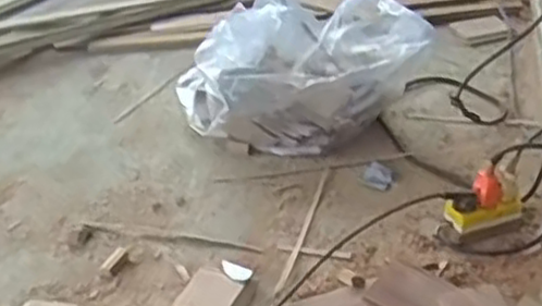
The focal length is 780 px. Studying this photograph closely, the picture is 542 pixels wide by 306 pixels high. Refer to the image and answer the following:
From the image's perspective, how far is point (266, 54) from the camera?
139.7 centimetres

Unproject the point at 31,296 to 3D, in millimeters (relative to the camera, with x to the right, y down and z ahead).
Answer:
(-328, 197, 1087)

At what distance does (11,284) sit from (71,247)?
98mm

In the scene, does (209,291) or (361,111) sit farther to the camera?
(361,111)

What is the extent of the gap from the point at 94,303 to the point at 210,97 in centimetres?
46.0

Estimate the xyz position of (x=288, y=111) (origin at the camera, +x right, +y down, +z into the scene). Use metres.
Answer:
(0.031, -0.071, 1.354)

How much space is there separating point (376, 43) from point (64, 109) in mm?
623

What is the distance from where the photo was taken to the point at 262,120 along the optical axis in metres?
1.32

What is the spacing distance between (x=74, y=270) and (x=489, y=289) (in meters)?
0.58

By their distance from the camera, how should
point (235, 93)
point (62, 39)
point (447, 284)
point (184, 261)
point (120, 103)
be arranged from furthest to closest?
point (62, 39) → point (120, 103) → point (235, 93) → point (184, 261) → point (447, 284)

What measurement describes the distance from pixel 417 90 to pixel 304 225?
1.511 feet

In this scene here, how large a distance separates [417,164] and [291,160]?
211 mm

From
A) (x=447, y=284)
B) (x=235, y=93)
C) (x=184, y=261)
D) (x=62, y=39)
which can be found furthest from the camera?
(x=62, y=39)

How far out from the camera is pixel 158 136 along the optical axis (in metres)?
1.42

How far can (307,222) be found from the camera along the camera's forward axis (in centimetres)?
118.7

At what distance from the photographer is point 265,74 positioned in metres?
1.35

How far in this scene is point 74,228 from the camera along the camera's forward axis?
1208 millimetres

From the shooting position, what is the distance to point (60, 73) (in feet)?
5.43

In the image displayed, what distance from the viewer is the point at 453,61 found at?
5.266ft

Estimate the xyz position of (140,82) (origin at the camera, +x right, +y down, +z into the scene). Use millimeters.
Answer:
(-267, -145, 1627)

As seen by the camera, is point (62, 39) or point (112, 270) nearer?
point (112, 270)

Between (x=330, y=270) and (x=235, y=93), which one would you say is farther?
(x=235, y=93)

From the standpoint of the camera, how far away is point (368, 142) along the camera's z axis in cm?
137.5
